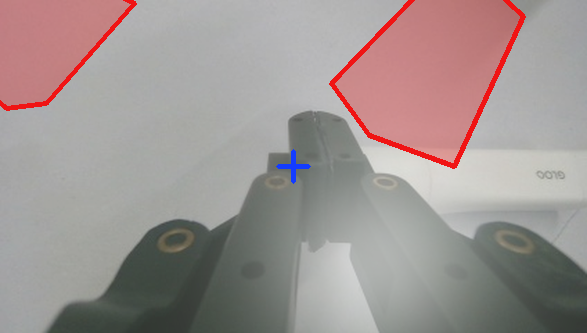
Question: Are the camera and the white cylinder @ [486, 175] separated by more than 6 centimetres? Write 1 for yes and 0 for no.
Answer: 1

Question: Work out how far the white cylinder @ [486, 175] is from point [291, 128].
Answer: 6.6 centimetres

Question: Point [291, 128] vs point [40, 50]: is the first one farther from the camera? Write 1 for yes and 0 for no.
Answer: 0

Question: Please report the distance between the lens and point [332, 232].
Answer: 8.3 centimetres

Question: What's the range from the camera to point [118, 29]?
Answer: 12.3 centimetres

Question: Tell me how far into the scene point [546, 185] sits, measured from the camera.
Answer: 10.0 centimetres

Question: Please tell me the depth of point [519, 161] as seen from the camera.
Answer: 10.1 centimetres

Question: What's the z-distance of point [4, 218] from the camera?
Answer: 9.8 centimetres

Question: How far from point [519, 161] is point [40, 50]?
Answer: 18.2 centimetres

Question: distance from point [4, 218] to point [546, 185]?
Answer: 18.0 centimetres

